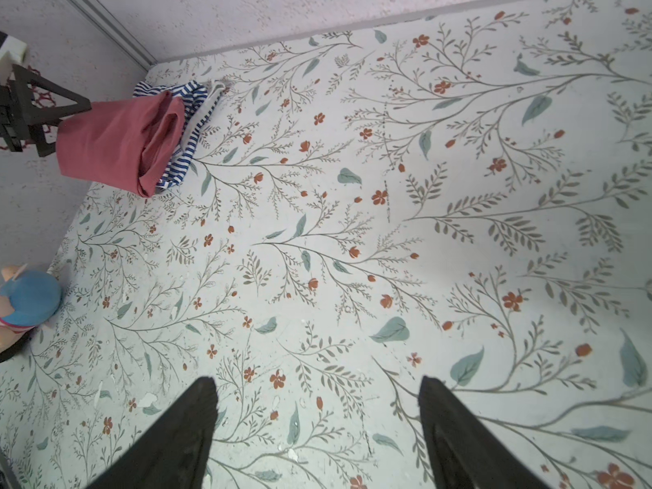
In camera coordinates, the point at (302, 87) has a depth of 39.2 centimetres.
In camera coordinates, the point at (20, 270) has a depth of 42.5 centimetres.
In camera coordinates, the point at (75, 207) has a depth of 59.7 centimetres.
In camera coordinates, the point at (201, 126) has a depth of 46.3 centimetres.
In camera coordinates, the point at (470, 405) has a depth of 21.2 centimetres.
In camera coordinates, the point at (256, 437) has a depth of 26.7 centimetres.
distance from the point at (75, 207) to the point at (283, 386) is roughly 65.1 centimetres
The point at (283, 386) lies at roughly 27.2 centimetres from the camera.
